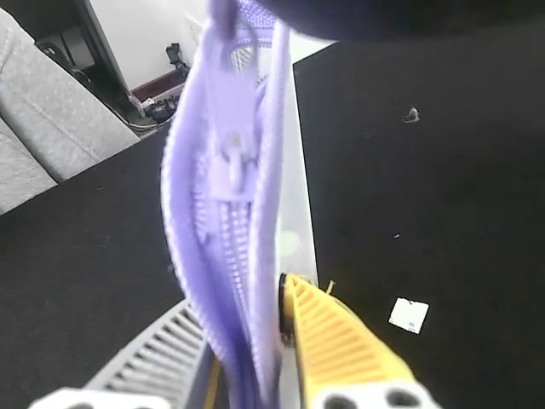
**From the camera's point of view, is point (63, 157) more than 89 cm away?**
No

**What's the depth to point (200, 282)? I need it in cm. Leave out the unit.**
9.2

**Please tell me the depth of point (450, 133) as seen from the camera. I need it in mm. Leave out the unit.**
364

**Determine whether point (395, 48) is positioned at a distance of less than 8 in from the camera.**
No

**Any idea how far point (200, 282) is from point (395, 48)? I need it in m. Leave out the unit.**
0.445

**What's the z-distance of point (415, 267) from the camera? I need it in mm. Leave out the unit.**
290

